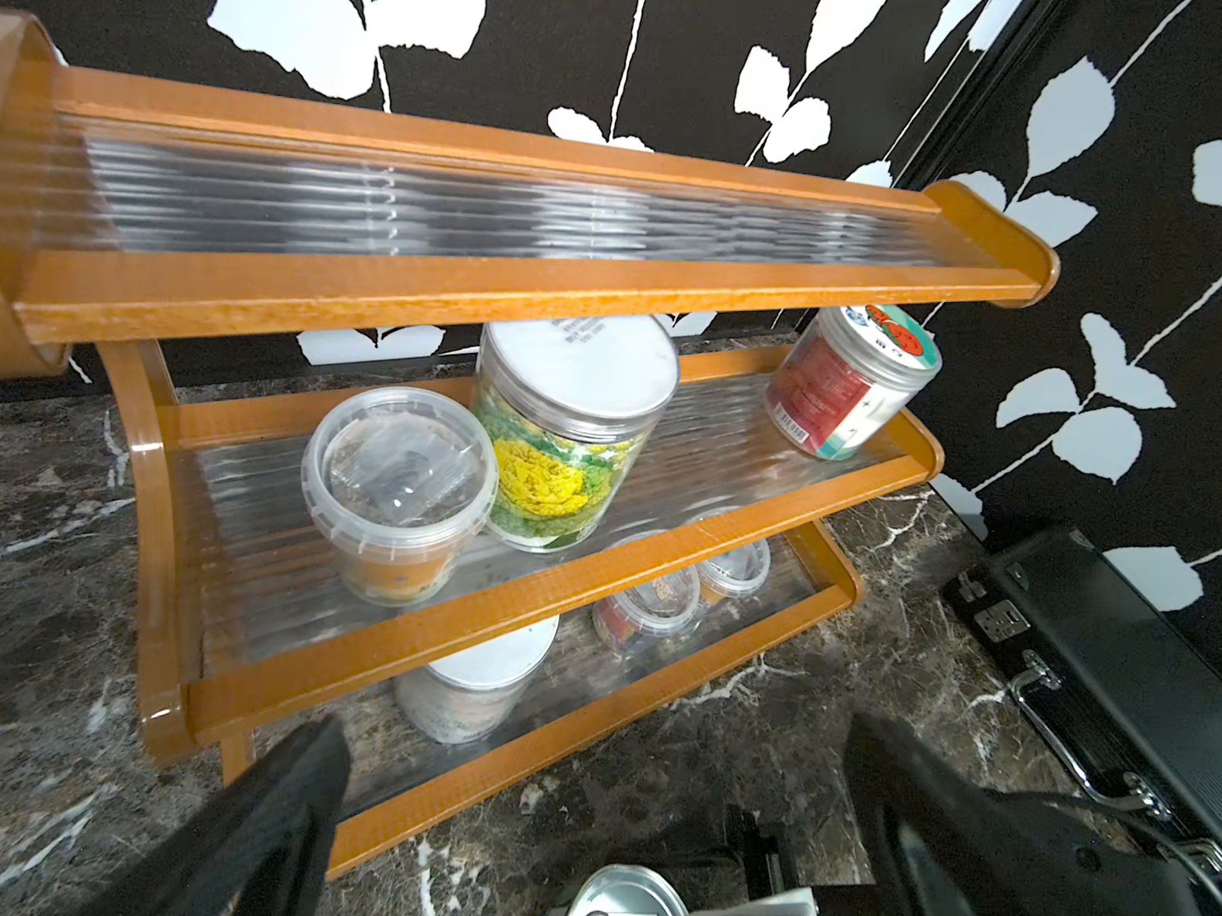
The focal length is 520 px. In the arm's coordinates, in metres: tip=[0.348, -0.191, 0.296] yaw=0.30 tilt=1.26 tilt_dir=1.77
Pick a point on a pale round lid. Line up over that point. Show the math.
Pale round lid: pixel (495, 662)
Where the gripper would land: (447, 905)
Error right in the image: about -0.004 m
Error up in the image: about 0.079 m
Image right, in the arm's axes = (cos(yaw), sin(yaw)) = (cos(0.30), sin(0.30)) = (0.955, 0.296)
Image up, in the arm's axes = (-sin(yaw), cos(yaw)) = (-0.296, 0.955)
Move = error right * image right + error up * image up = -0.004 * (0.955, 0.296) + 0.079 * (-0.296, 0.955) = (-0.027, 0.074) m
Target = tip + move = (0.348, -0.191) + (-0.027, 0.074) = (0.321, -0.117) m
Length of the move = sqrt((-0.027)^2 + 0.074^2) = 0.079 m
Lined up before moving (within 0.02 m)? 0.079 >= 0.02, so no
